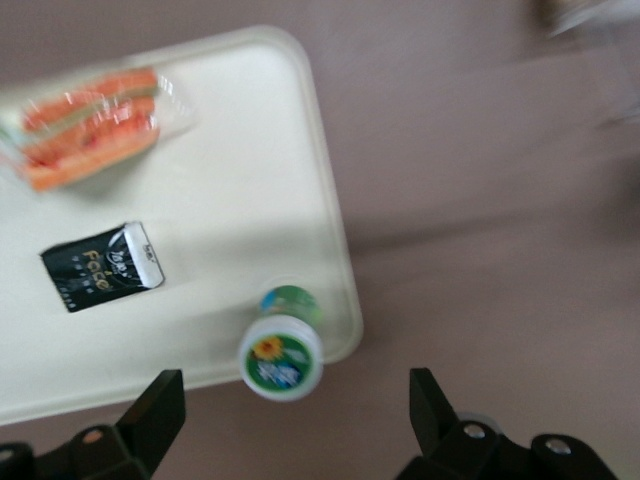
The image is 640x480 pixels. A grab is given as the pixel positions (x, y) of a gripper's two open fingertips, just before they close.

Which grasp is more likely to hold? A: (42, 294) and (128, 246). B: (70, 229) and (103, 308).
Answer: B

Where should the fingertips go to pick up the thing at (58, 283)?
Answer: [[78, 219], [139, 303]]

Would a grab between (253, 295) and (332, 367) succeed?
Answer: Yes

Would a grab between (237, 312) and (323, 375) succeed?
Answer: Yes

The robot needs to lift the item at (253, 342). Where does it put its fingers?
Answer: [[231, 332], [335, 349]]

